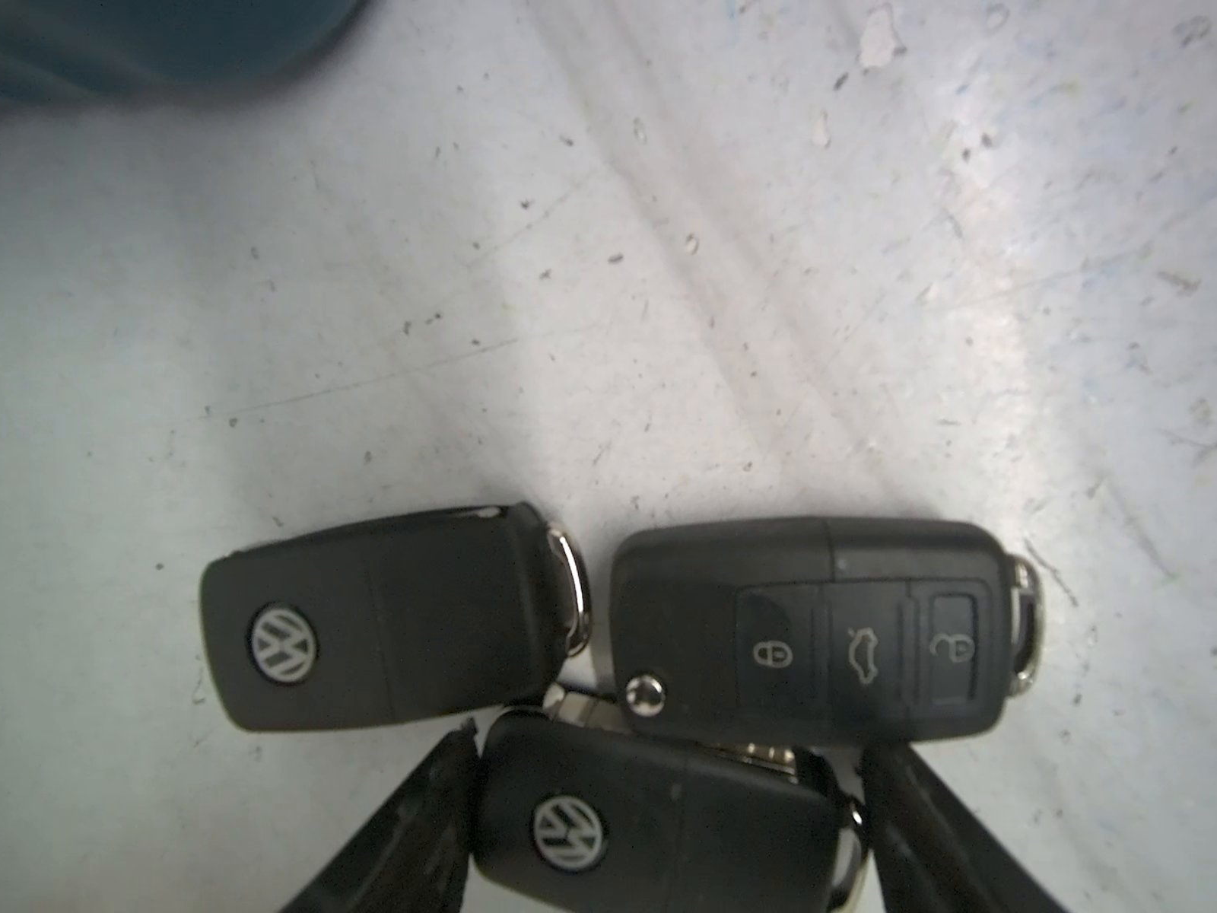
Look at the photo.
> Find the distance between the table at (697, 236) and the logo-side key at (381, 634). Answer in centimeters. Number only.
8.1
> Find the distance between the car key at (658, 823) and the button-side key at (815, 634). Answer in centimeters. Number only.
3.8
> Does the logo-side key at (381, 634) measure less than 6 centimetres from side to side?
yep
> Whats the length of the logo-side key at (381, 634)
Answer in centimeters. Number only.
6.3
